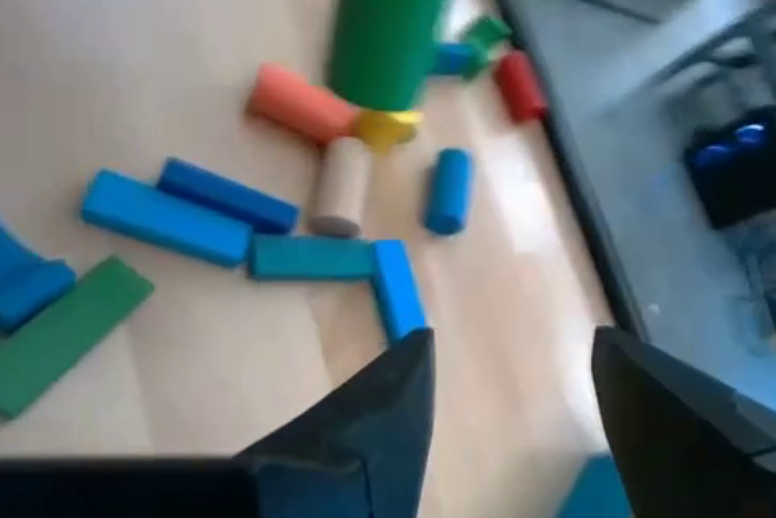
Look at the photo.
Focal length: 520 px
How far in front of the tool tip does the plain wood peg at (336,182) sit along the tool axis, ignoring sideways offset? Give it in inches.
8.8

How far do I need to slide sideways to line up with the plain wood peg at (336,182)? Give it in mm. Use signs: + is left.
87

